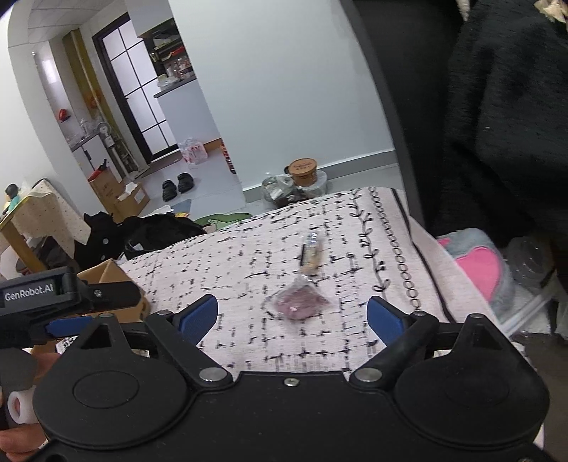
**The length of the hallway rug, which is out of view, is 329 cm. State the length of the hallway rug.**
329 cm

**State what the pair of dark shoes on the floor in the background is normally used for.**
Wearing on the feet

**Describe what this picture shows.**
A black gripper faces a table covered with a white cloth with a dark pattern, on which two small packets lie, in a cluttered room with a white partition and a window behind.

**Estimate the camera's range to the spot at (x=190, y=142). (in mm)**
In camera coordinates, the spot at (x=190, y=142) has a depth of 2120 mm.

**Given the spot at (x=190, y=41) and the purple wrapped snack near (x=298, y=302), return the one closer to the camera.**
Measured from the camera, the closer of the spot at (x=190, y=41) and the purple wrapped snack near (x=298, y=302) is the purple wrapped snack near (x=298, y=302).

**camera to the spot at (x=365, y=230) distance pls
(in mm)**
The camera sees the spot at (x=365, y=230) at a depth of 300 mm.

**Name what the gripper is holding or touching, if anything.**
Nothing

